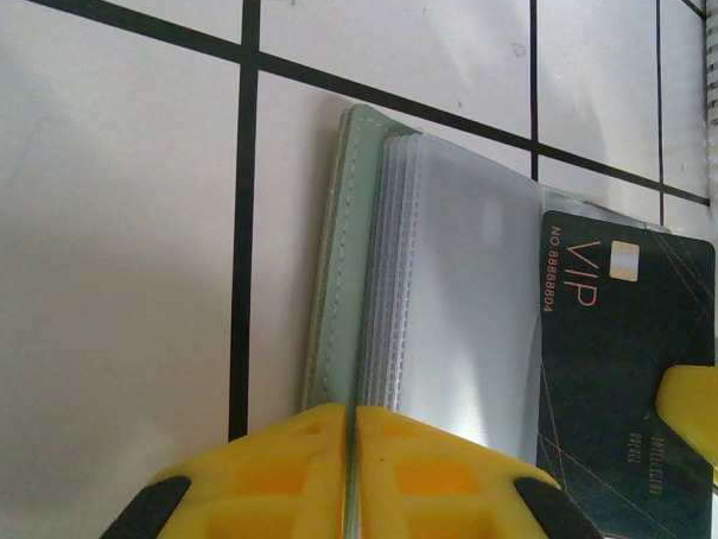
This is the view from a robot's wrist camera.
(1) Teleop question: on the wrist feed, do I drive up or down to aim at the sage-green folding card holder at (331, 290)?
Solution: up
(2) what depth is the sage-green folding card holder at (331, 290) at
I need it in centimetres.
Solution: about 10 centimeters
